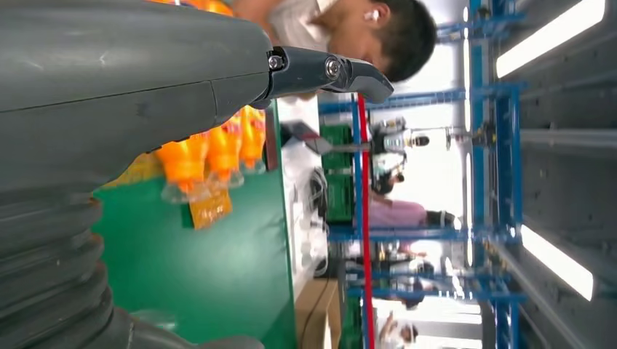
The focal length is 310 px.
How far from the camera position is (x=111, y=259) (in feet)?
1.184

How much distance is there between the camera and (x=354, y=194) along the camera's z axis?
7.316 ft
